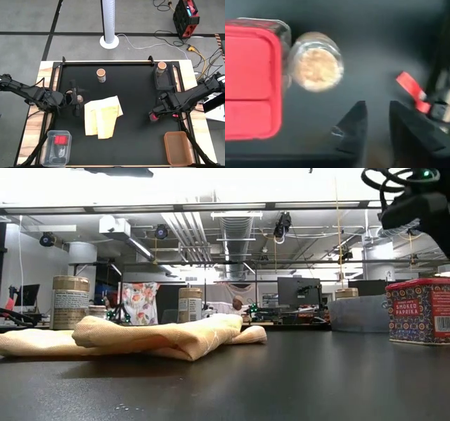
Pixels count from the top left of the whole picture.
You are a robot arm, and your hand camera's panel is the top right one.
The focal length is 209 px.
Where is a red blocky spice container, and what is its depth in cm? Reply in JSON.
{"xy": [229, 81], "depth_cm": 10.9}
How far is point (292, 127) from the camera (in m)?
0.21
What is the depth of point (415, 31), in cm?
21.2
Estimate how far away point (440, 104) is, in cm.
22.2
